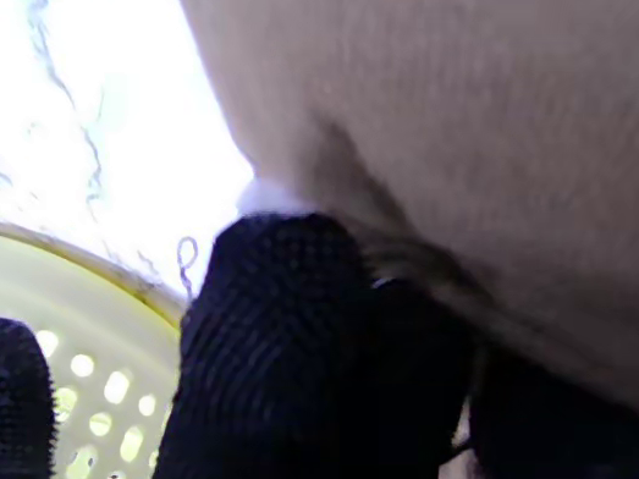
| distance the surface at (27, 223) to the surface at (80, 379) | 6.9 cm |
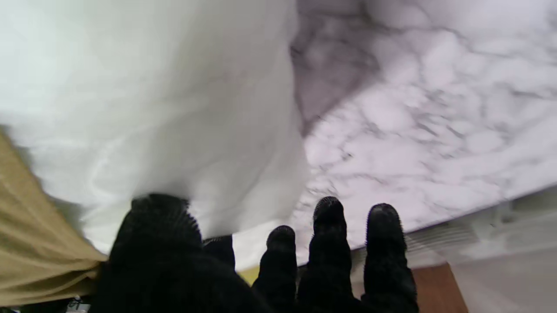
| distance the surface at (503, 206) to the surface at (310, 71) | 43.7 cm |
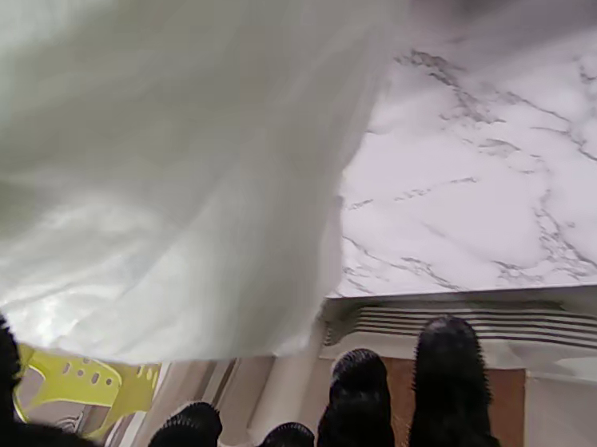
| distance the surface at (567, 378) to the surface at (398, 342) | 13.9 cm |
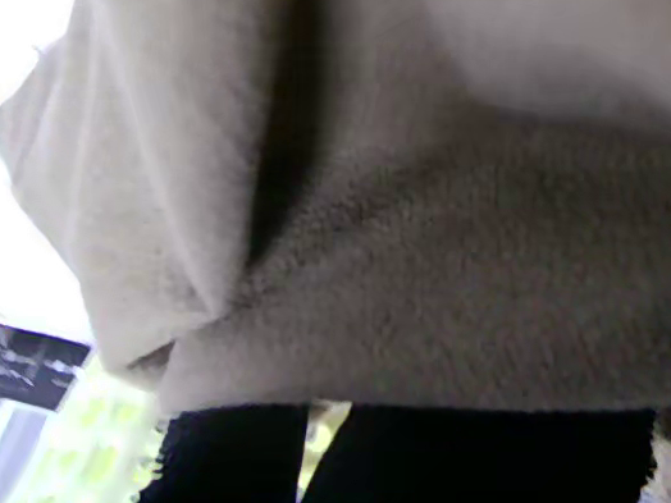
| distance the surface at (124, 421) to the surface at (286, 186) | 21.7 cm |
